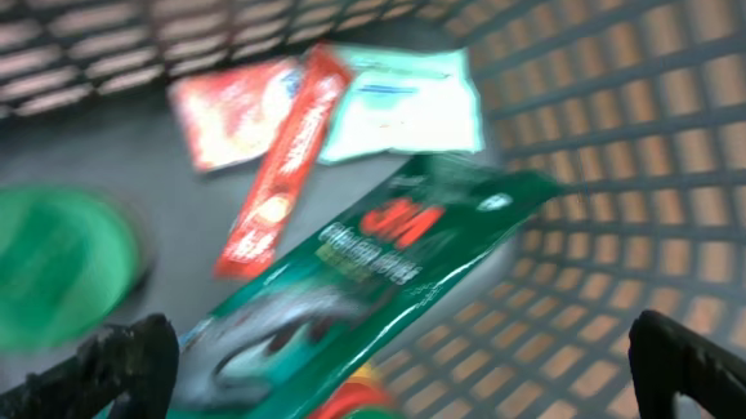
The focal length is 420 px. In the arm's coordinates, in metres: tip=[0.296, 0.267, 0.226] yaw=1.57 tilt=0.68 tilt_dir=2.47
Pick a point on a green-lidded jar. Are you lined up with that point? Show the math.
Green-lidded jar: at (72, 263)
Going straight down, the gripper lands at: (273, 253)
Offset right in the image ≈ -0.091 m
Offset up in the image ≈ 0.006 m (as if seen from straight overhead; perspective puts the point's pixel below the landing spot)
Image right, in the arm's axes = (cos(yaw), sin(yaw)) = (cos(1.57), sin(1.57)) = (0.001, 1.000)
Image up, in the arm's axes = (-sin(yaw), cos(yaw)) = (-1.000, 0.001)
Move = offset right × image right + offset up × image up = -0.091 × (0.001, 1.000) + 0.006 × (-1.000, 0.001) = (-0.006, -0.091) m
New position = tip + move = (0.296, 0.267) + (-0.006, -0.091) = (0.290, 0.176) m
Distance to move = √((-0.006)² + (-0.091)²) = 0.091 m
Lined up (within 0.02 m)? 0.091 ≥ 0.02, so no
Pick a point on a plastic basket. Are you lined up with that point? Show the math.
Plastic basket: at (648, 53)
Going straight down, the gripper lands at: (273, 253)
Offset right in the image ≈ 0.175 m
Offset up in the image ≈ 0.119 m
Image right, in the arm's axes = (cos(yaw), sin(yaw)) = (cos(1.57), sin(1.57)) = (0.001, 1.000)
Image up, in the arm's axes = (-sin(yaw), cos(yaw)) = (-1.000, 0.001)
Move = offset right × image right + offset up × image up = 0.175 × (0.001, 1.000) + 0.119 × (-1.000, 0.001) = (-0.119, 0.175) m
New position = tip + move = (0.296, 0.267) + (-0.119, 0.175) = (0.177, 0.442) m
Distance to move = √((-0.119)² + 0.175²) = 0.212 m
Lined up (within 0.02 m)? 0.212 ≥ 0.02, so no
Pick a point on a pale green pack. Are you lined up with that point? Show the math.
Pale green pack: at (407, 108)
Going straight down, the gripper lands at: (273, 253)
Offset right in the image ≈ 0.087 m
Offset up in the image ≈ 0.103 m
Image right, in the arm's axes = (cos(yaw), sin(yaw)) = (cos(1.57), sin(1.57)) = (0.001, 1.000)
Image up, in the arm's axes = (-sin(yaw), cos(yaw)) = (-1.000, 0.001)
Move = offset right × image right + offset up × image up = 0.087 × (0.001, 1.000) + 0.103 × (-1.000, 0.001) = (-0.103, 0.087) m
New position = tip + move = (0.296, 0.267) + (-0.103, 0.087) = (0.193, 0.354) m
Distance to move = √((-0.103)² + 0.087²) = 0.135 m
Lined up (within 0.02 m)? 0.135 ≥ 0.02, so no
